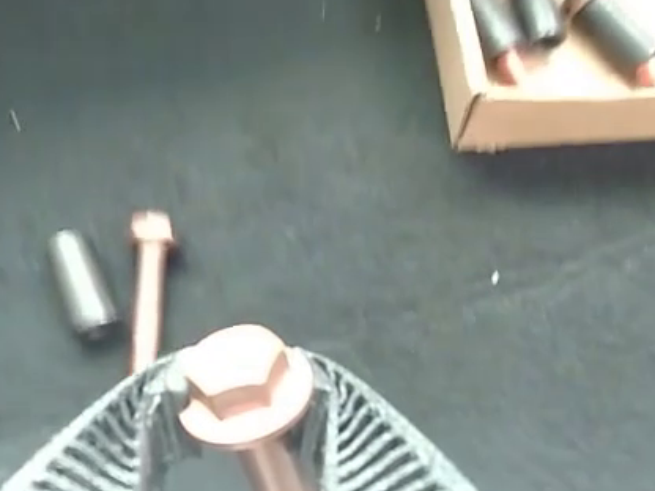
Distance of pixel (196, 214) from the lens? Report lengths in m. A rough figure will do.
0.27
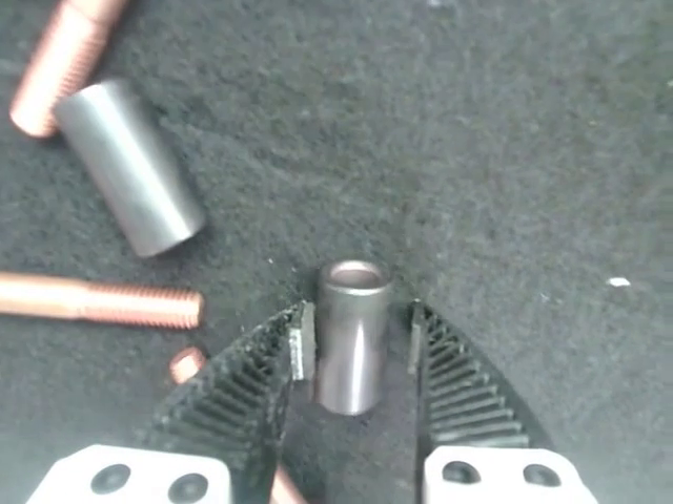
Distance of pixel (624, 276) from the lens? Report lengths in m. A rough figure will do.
0.13
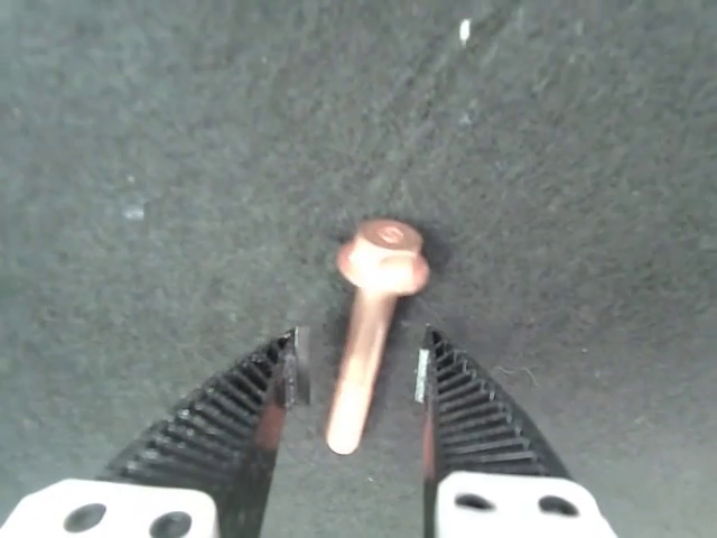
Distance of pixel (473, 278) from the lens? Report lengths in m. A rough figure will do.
0.13
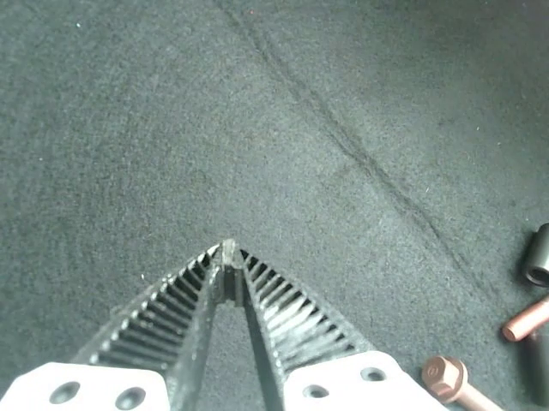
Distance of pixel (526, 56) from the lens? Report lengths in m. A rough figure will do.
0.28
